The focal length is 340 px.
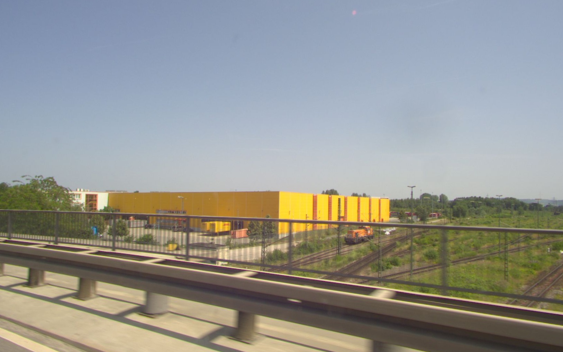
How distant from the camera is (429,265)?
200 feet

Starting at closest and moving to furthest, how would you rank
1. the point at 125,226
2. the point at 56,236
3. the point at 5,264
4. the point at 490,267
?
the point at 5,264, the point at 125,226, the point at 56,236, the point at 490,267

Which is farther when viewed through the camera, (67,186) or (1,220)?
(67,186)

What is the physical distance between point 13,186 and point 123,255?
48.4 meters

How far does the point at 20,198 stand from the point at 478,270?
211 feet

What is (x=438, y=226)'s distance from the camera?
4.98m

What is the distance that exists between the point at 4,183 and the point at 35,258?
4837cm

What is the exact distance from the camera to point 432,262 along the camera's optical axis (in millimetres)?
63396

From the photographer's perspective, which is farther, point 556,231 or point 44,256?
point 44,256

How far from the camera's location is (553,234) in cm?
433

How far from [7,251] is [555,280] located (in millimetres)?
65831

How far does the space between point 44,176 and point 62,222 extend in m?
47.0

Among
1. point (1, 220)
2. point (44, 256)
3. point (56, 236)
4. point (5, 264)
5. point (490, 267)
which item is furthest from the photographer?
point (490, 267)

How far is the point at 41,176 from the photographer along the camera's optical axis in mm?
46415

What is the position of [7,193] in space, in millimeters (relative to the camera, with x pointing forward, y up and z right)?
(38038, -2023, -31874)

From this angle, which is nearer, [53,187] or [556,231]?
[556,231]

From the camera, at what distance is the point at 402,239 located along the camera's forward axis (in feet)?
16.8

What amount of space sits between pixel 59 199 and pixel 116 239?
4534 cm

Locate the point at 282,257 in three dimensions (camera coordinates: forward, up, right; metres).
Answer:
(61.56, -14.38, 0.22)

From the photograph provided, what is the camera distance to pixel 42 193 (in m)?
43.3

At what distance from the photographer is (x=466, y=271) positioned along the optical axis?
5351cm

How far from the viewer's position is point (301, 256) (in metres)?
65.1

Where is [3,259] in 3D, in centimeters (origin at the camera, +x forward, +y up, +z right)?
(502, -123, -429)
